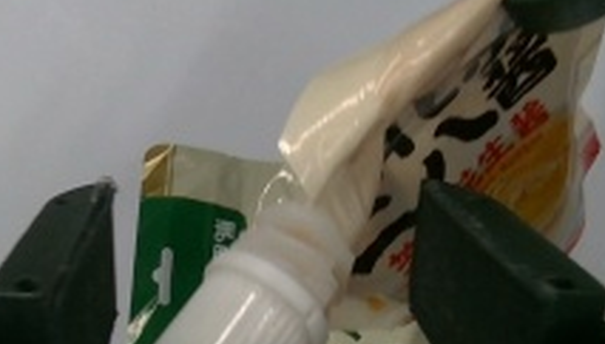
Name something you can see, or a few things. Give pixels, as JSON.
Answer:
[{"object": "cream spout pouch", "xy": [455, 92]}]

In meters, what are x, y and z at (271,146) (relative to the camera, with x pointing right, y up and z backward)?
(-0.016, 0.012, -0.298)

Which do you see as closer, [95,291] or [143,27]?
[95,291]

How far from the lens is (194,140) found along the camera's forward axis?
30.1cm

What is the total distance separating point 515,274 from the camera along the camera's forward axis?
7.7cm

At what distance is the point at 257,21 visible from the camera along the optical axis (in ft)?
1.098

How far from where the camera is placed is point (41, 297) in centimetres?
6.8

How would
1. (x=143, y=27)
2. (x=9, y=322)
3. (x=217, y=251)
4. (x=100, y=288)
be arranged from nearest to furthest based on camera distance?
1. (x=9, y=322)
2. (x=100, y=288)
3. (x=217, y=251)
4. (x=143, y=27)

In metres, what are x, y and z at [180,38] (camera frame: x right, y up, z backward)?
(-0.067, 0.073, -0.332)

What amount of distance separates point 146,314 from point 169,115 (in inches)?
4.52

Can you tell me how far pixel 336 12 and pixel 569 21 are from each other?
0.237 metres

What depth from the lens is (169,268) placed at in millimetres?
244

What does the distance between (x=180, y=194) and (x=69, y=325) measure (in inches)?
7.58

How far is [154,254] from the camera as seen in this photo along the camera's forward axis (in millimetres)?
246

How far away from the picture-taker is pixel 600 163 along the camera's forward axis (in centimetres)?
28.6

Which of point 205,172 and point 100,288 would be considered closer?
point 100,288

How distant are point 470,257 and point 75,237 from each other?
53mm

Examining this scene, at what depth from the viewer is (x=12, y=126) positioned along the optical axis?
12.23 inches
